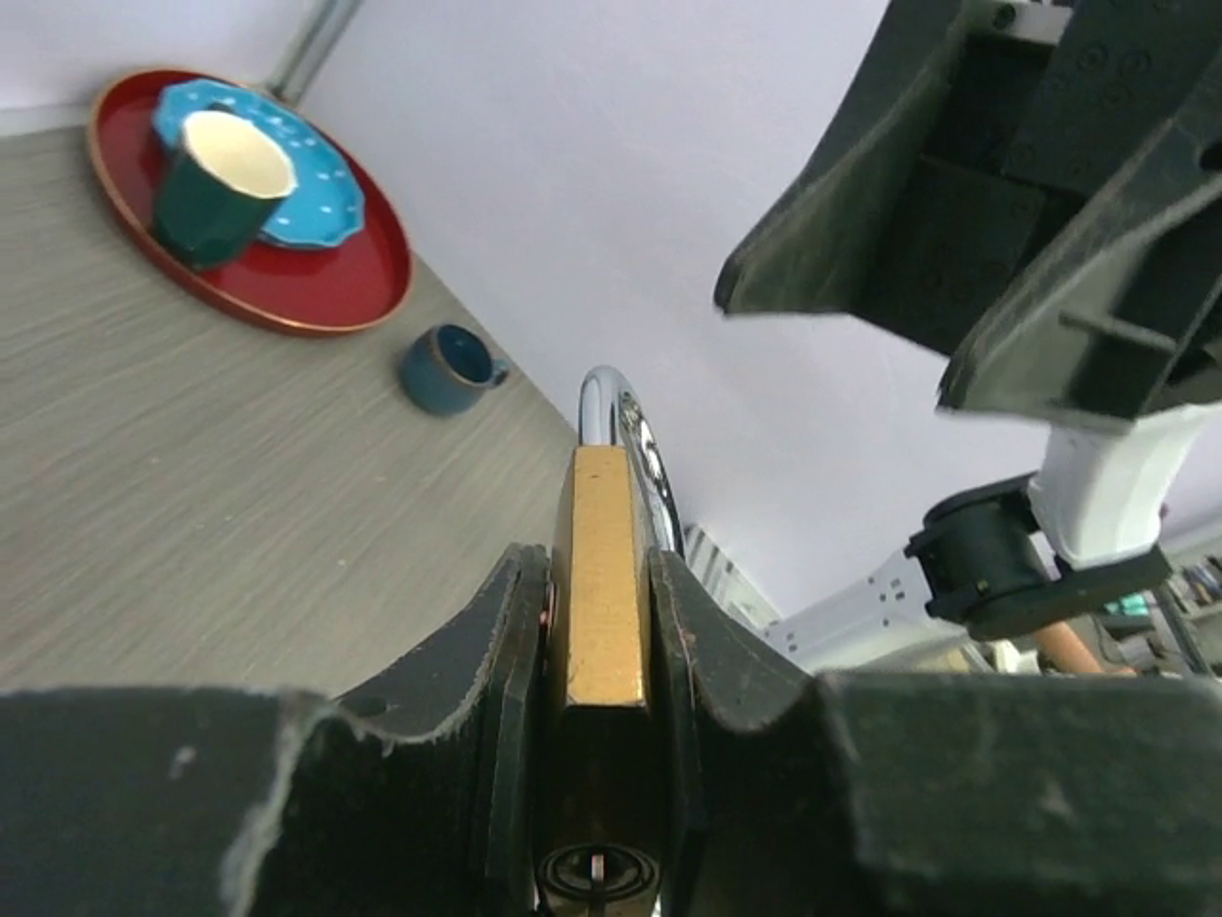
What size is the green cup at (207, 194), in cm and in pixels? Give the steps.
Physical size: about 12.3 cm
Edges: (166, 248), (259, 129)
Size in pixels = sqrt((259 - 166)^2 + (248 - 129)^2) = 151 px
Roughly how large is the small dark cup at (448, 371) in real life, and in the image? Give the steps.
Physical size: about 9.4 cm
Edges: (417, 404), (480, 340)
Size in pixels = sqrt((480 - 417)^2 + (404 - 340)^2) = 90 px
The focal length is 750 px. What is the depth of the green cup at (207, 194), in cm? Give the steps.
Distance from the camera = focal length * physical size / size in pixels = 750 * 12.3 / 151 = 61.1 cm
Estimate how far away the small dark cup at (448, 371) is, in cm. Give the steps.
Distance from the camera = focal length * physical size / size in pixels = 750 * 9.4 / 90 = 78.3 cm
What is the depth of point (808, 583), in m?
0.990
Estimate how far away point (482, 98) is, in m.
0.812
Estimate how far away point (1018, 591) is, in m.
0.492
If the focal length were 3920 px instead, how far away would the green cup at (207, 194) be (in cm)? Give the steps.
Distance from the camera = focal length * physical size / size in pixels = 3920 * 12.3 / 151 = 319.3 cm
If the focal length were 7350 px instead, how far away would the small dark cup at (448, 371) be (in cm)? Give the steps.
Distance from the camera = focal length * physical size / size in pixels = 7350 * 9.4 / 90 = 767.7 cm
